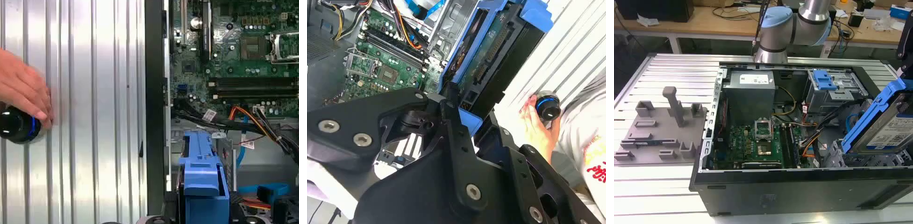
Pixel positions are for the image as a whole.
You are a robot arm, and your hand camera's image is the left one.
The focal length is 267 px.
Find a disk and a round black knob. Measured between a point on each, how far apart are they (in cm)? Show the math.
Disk: pixel (204, 192), depth: about 13.1 cm
Round black knob: pixel (15, 125), depth: about 40.6 cm
Offset in the image plane: about 27.0 cm
Depth offset = 40.6 - 13.1 = 27.5 cm
Total distance = sqrt(offset in the image plane^2 + depth offset^2) = sqrt(27.0^2 + 27.5^2) = 38.5 cm
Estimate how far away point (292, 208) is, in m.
0.432
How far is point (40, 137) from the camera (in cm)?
46.1
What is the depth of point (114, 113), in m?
0.467
